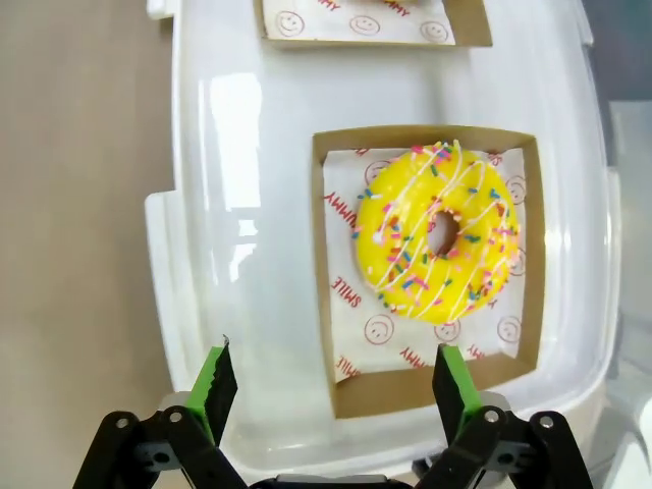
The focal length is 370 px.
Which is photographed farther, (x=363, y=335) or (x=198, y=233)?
(x=363, y=335)

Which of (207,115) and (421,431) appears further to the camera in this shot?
(421,431)

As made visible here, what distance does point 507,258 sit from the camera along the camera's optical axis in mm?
181

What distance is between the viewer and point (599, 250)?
22.9 centimetres

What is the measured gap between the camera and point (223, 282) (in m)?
0.189

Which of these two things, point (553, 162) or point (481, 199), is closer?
point (481, 199)

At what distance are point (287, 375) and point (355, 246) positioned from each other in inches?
3.31

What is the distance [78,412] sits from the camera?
19.1cm

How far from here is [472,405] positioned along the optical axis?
10.4 cm

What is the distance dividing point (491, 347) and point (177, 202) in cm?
20.3

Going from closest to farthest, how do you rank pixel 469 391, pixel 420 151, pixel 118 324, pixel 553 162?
pixel 469 391 < pixel 420 151 < pixel 118 324 < pixel 553 162

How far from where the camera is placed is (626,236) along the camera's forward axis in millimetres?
234

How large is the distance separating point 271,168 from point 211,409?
122 millimetres

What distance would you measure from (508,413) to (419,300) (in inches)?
3.26

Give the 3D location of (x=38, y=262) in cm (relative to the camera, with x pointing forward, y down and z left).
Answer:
(17.9, 0.6, 17.9)

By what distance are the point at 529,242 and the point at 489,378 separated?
8.5cm

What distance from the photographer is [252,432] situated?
0.201m

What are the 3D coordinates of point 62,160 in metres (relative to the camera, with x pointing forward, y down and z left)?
(0.176, -0.055, 0.158)

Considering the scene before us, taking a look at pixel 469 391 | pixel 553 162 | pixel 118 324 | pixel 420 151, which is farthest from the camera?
pixel 553 162

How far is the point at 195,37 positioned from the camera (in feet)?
0.558

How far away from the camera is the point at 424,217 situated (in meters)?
0.170

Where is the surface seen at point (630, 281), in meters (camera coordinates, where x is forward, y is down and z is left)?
(0.240, 0.025, -0.262)

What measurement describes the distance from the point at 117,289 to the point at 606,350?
0.351 meters
